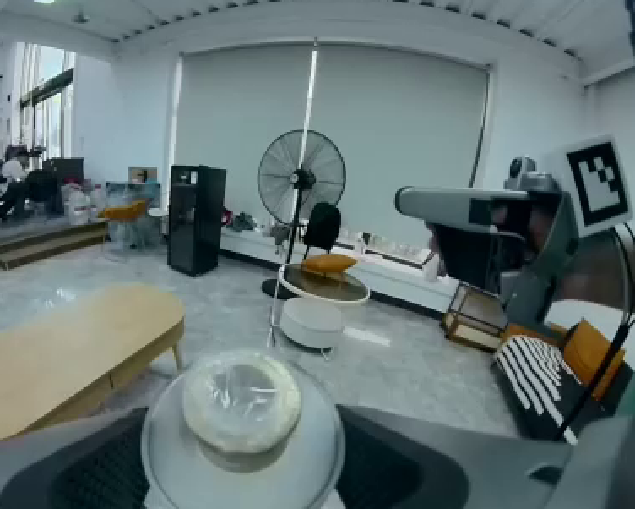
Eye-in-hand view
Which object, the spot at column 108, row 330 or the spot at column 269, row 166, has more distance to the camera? the spot at column 269, row 166
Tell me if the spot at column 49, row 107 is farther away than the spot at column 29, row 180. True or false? true
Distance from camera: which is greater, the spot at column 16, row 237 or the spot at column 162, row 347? the spot at column 16, row 237
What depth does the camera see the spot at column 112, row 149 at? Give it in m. approximately 3.07 m
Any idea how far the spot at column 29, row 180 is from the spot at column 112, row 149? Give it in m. approximately 1.40 m
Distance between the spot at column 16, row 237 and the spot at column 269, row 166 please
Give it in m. approximately 3.22 m
